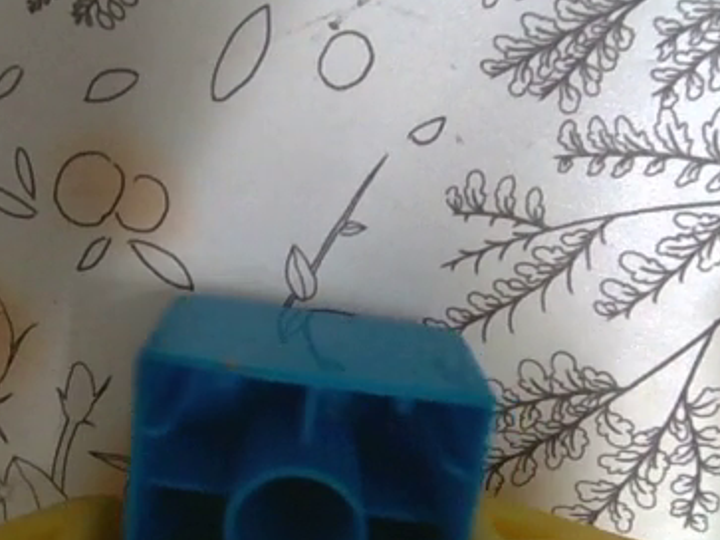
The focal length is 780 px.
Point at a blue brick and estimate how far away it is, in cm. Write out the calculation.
Pixel: (308, 453)
Endpoints: (127, 505), (469, 530)
Apparent span = sqrt((469 - 127)**2 + (530 - 505)**2) = 343 px
Actual span ~ 3.2 cm
Distance from the camera = focal length * actual span / apparent span = 780 * 3.2 / 343 = 7.3 cm
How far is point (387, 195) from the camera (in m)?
0.09
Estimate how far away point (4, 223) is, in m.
0.09
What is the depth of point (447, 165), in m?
0.09
